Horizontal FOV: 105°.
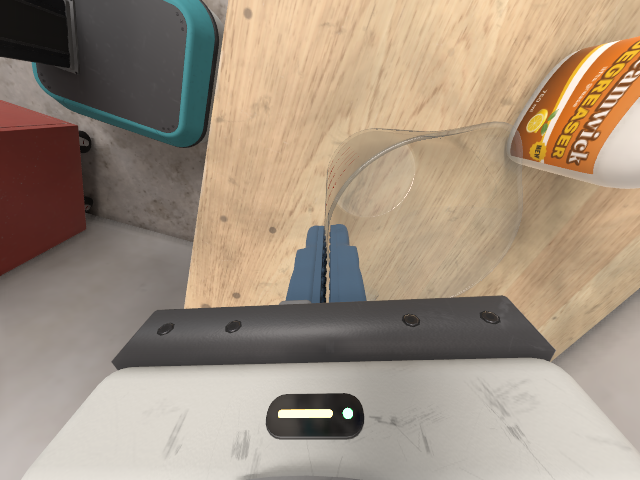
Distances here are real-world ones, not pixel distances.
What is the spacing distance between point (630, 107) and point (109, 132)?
1474mm

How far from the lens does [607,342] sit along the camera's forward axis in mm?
398

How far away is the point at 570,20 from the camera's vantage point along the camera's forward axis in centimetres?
22.3

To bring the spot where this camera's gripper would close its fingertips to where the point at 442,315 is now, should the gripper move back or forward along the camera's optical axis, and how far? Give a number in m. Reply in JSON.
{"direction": "back", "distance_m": 0.095}

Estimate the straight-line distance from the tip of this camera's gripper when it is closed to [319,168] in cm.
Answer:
13.8

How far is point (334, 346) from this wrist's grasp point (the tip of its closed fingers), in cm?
10.5

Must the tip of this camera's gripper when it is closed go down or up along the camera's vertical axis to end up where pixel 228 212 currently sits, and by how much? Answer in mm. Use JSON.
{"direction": "up", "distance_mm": 32}

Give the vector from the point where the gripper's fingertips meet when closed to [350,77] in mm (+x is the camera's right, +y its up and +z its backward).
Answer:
(24, 155, -74)

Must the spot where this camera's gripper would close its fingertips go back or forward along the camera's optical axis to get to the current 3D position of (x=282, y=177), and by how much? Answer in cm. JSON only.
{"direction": "forward", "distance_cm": 11.7}

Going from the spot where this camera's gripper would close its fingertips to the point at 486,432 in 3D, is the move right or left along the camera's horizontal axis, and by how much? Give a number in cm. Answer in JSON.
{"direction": "right", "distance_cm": 2.4}

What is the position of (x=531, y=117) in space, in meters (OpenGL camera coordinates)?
(0.205, 0.119, -0.239)

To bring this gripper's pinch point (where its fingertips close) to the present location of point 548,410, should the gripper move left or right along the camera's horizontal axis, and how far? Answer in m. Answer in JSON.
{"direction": "right", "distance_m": 0.037}

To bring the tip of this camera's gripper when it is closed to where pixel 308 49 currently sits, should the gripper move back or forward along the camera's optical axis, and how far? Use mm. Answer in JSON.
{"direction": "forward", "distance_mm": 63}

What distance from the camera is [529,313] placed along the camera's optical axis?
39.7cm

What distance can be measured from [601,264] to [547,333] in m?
0.14

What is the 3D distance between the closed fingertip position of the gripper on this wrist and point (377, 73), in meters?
0.18

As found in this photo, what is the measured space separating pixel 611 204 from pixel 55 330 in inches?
50.07

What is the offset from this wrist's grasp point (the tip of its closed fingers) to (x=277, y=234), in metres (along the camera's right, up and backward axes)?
(-0.060, 0.006, -0.151)

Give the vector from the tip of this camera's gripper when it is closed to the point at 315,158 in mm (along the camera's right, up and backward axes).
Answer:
(-11, 89, -108)

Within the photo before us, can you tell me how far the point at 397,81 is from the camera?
241 millimetres
